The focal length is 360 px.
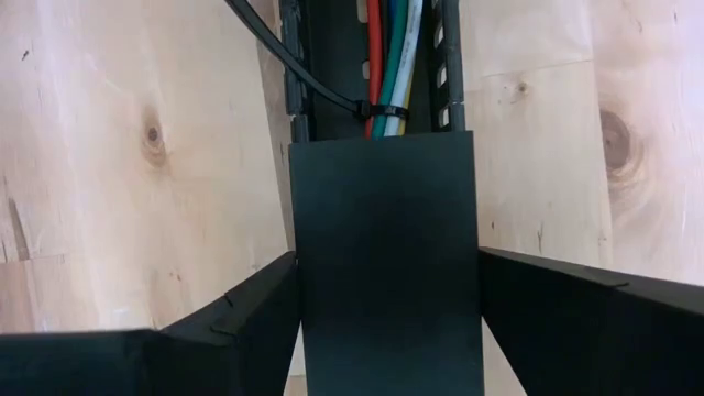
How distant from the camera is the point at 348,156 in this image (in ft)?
0.31

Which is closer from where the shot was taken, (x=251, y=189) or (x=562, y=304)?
(x=562, y=304)

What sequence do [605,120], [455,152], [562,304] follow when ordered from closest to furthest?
[562,304] → [455,152] → [605,120]

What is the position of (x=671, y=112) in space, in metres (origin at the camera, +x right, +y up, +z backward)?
(0.123, 0.034, -0.138)

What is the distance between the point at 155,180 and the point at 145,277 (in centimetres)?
4.2

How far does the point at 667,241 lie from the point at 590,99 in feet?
0.21

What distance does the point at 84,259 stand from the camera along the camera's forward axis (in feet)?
0.51

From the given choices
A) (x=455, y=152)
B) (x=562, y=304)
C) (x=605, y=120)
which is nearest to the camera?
(x=562, y=304)

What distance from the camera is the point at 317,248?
96 mm

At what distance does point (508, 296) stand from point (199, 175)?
0.13 metres

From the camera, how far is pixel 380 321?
9.7 centimetres

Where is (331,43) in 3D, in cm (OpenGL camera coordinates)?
(-1.0, 6.3, -14.2)

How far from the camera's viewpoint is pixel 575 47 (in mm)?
139

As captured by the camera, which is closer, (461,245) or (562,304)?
(562,304)

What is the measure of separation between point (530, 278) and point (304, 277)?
0.183 ft

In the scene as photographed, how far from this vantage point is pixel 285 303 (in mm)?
82

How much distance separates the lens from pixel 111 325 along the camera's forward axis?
6.13 inches

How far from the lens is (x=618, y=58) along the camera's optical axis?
0.454ft

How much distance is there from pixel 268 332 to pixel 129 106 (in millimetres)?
131

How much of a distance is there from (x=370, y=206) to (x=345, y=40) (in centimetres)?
8.1

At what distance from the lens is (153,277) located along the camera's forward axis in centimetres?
15.4

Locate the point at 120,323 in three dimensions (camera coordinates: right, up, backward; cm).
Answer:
(-10.4, -5.4, -15.6)
